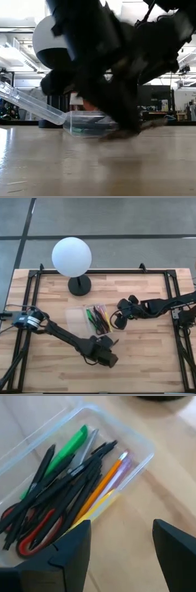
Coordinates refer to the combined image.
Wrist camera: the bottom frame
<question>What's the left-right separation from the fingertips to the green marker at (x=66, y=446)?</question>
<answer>6.8 centimeters left</answer>
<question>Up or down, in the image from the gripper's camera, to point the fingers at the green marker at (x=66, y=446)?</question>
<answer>up</answer>
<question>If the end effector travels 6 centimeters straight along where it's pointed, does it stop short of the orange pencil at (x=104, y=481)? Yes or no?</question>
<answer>yes</answer>
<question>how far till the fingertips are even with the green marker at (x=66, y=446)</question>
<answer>17.1 centimeters</answer>
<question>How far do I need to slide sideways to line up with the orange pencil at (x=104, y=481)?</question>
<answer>1.5 centimeters left</answer>
